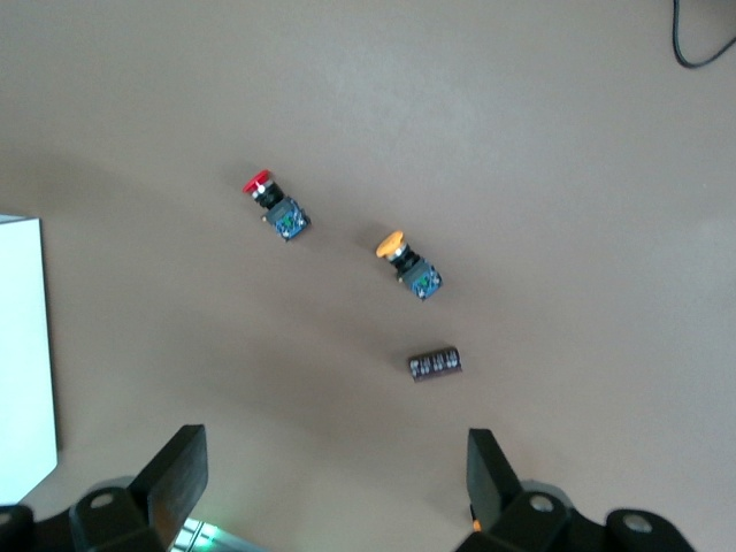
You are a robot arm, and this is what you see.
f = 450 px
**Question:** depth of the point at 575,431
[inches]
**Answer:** 22.8

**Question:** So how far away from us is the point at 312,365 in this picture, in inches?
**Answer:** 22.6

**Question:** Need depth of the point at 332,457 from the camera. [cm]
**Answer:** 60.8

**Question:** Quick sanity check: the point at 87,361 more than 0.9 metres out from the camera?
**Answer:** No.

